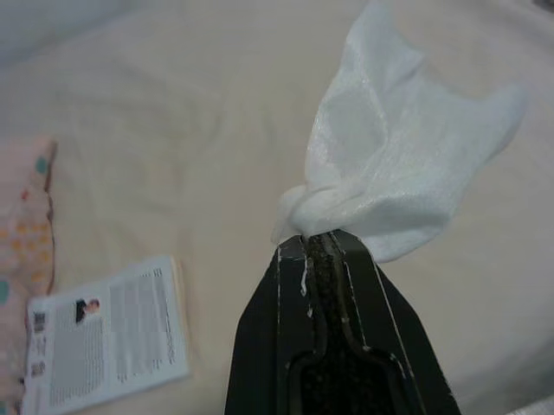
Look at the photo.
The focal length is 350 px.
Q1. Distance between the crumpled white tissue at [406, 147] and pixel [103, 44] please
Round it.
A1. approx. 90 centimetres

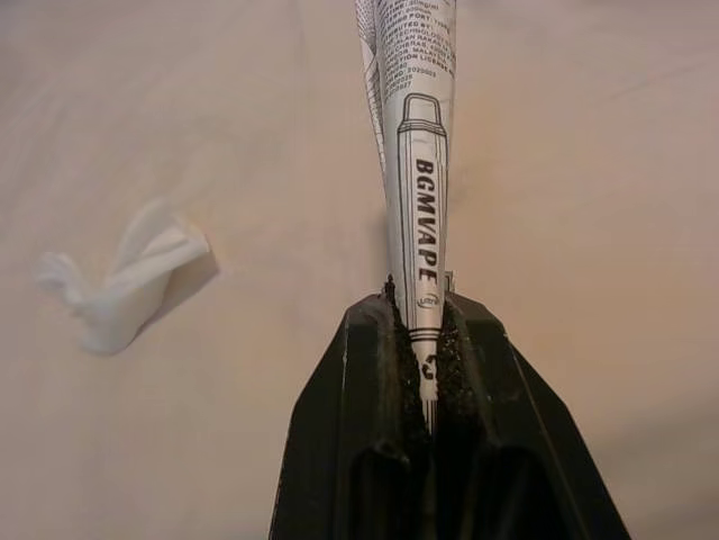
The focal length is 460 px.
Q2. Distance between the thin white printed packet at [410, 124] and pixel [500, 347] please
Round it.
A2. approx. 5 centimetres

